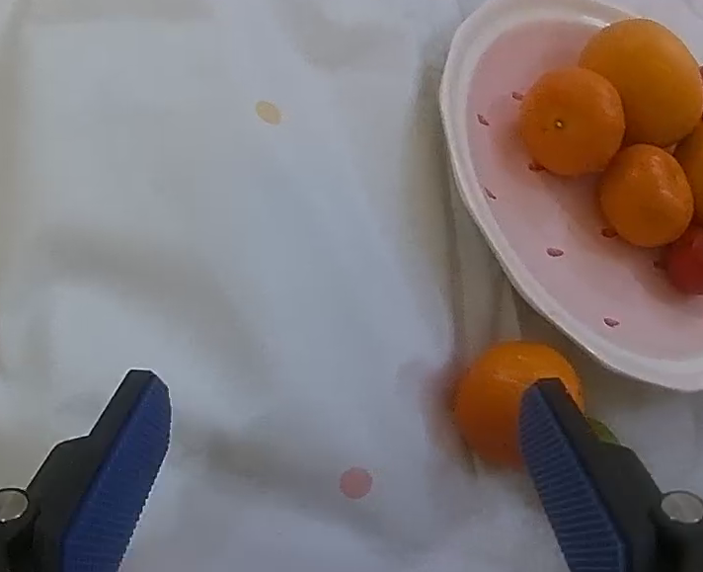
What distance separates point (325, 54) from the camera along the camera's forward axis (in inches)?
8.89

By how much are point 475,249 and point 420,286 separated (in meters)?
0.029

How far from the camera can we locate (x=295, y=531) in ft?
0.579

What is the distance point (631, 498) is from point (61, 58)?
23.2 centimetres

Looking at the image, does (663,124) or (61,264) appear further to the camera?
(663,124)

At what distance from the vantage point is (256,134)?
7.96 inches

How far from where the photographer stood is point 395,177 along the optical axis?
0.717ft

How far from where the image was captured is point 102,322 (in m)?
0.179

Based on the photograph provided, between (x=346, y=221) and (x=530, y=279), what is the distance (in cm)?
6.6

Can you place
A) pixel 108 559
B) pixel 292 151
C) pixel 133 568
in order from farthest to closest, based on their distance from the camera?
1. pixel 292 151
2. pixel 133 568
3. pixel 108 559

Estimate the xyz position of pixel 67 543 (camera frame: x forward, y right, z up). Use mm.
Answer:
(71, -38, -36)

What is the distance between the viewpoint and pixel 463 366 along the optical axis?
21.0 cm

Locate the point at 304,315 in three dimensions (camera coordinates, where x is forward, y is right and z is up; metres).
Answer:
(0.191, -0.015, -0.009)

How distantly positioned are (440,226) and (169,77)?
113mm

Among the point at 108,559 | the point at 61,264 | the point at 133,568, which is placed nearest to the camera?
the point at 108,559

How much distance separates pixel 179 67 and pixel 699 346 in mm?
235

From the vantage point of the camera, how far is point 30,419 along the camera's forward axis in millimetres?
166

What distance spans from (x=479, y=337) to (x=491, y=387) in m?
0.033

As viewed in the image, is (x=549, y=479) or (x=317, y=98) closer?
(x=549, y=479)

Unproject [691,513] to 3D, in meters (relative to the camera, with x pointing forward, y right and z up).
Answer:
(0.073, 0.048, -0.034)

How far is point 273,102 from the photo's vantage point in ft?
0.687

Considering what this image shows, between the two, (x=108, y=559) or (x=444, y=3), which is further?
(x=444, y=3)

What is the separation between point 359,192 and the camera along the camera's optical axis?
212mm
